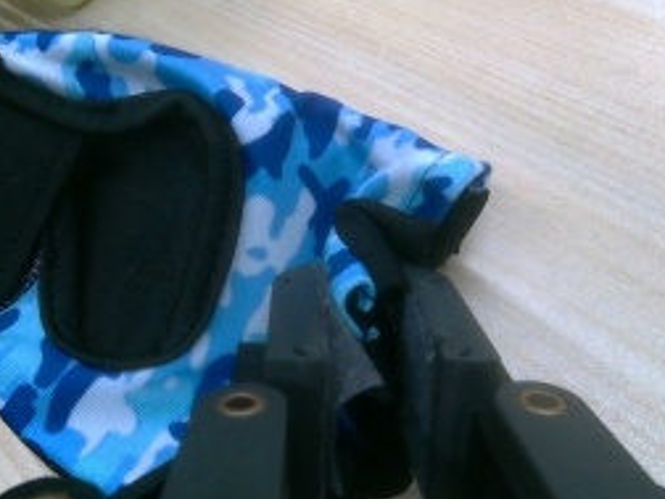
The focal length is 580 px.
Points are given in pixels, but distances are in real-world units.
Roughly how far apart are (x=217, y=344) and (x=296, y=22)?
108 mm

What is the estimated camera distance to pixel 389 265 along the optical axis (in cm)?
8.5

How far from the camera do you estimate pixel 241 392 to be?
0.216 ft

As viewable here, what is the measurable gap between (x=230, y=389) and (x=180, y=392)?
0.040 metres

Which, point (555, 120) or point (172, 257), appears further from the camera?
point (555, 120)

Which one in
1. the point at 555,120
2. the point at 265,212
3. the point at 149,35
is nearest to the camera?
the point at 265,212

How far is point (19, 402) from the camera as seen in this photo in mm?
103

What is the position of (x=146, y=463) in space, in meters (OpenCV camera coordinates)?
(-0.030, 0.034, 0.089)

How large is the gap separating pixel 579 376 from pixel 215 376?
6.7cm

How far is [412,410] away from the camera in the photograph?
76mm

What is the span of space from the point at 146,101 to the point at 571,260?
88mm

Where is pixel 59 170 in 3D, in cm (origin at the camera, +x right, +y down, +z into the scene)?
(-5.3, -1.5, 10.9)

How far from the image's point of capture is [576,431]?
0.062m

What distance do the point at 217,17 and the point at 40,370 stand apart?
0.390 ft

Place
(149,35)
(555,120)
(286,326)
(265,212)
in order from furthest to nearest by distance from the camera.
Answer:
(149,35) → (555,120) → (265,212) → (286,326)

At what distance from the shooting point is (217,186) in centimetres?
10.5

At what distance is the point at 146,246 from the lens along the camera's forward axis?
0.110m

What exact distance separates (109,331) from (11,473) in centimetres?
4.4

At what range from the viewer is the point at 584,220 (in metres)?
0.123

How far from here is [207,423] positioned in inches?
2.37

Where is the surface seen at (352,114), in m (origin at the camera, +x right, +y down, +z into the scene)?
(0.003, -0.021, 0.093)

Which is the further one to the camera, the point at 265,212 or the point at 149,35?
the point at 149,35

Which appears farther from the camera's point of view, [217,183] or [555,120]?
[555,120]
